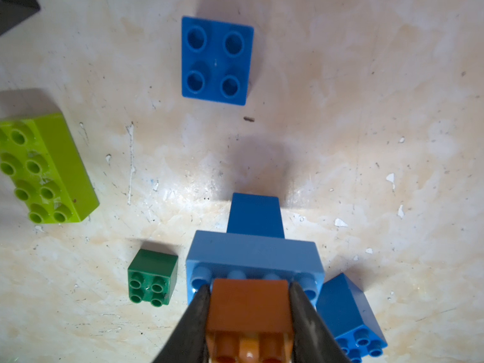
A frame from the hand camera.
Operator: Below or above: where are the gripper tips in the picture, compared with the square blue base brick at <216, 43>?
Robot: Below.
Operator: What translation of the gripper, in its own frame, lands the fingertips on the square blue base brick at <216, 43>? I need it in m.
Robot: 0.015 meters left, then 0.094 meters up, then 0.046 meters forward.
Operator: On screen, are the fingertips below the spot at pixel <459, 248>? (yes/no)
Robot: Yes.
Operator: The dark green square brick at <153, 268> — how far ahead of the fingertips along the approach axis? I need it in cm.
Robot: ~5.1 centimeters.
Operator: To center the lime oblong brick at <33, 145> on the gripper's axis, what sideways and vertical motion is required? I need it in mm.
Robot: 121 millimeters left, then 48 millimeters up.
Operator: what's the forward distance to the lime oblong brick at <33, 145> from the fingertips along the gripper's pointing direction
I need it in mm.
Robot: ~49 millimeters.
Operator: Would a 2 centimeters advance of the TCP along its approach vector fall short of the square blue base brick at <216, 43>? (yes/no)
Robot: Yes.
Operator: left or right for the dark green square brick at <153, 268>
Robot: Left.
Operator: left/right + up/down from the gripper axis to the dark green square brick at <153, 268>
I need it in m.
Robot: 0.073 meters left, then 0.043 meters down.
